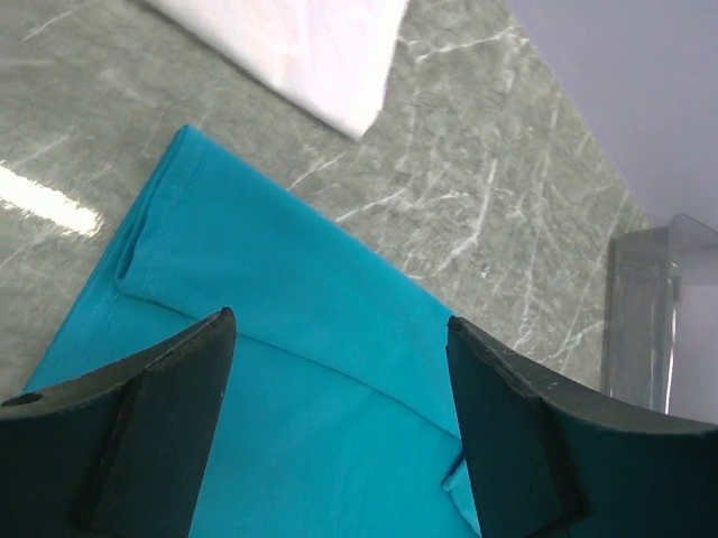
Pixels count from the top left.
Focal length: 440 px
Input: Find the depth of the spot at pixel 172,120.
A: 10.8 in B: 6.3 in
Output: A
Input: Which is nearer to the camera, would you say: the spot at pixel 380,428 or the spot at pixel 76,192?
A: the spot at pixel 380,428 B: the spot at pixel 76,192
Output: B
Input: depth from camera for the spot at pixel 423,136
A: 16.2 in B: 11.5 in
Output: A
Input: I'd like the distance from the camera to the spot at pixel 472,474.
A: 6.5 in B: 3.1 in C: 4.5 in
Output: C
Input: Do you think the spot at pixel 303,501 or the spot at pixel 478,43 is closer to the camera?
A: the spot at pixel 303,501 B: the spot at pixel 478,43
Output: A
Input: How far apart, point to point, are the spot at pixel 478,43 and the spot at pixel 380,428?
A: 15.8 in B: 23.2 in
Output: A
